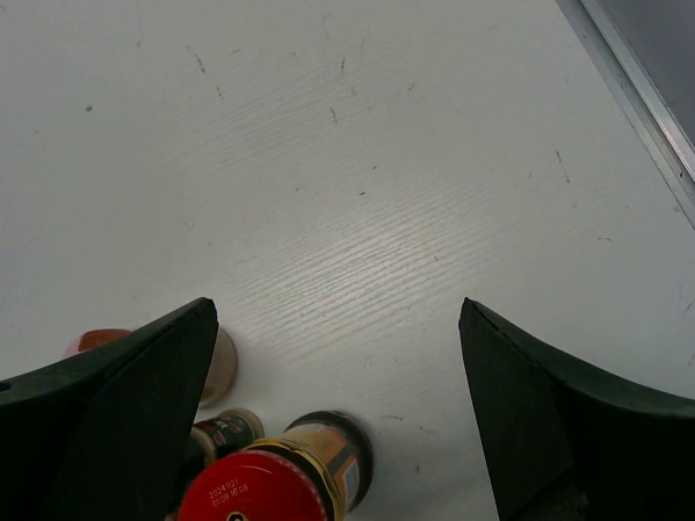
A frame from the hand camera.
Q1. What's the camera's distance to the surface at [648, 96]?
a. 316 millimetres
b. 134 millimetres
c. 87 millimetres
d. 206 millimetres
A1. a

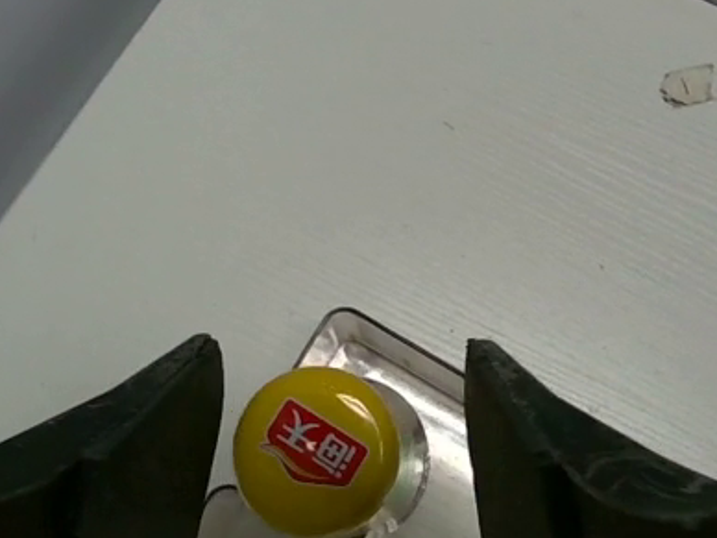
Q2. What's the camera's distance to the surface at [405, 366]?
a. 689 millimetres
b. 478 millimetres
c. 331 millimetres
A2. c

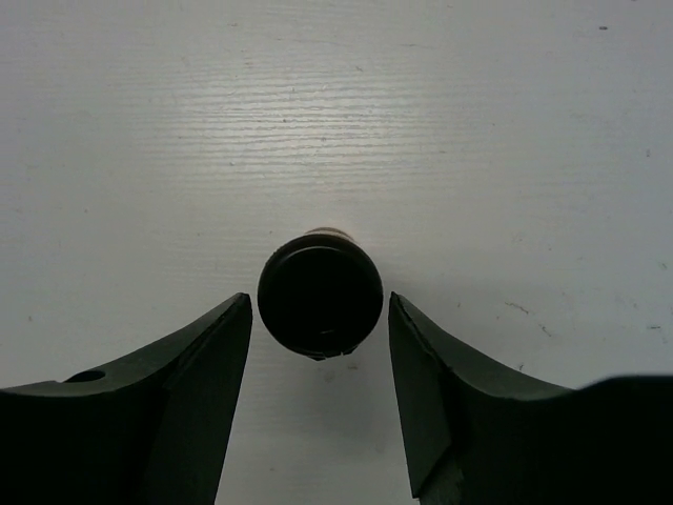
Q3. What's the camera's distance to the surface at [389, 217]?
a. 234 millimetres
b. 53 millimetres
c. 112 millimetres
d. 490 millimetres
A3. a

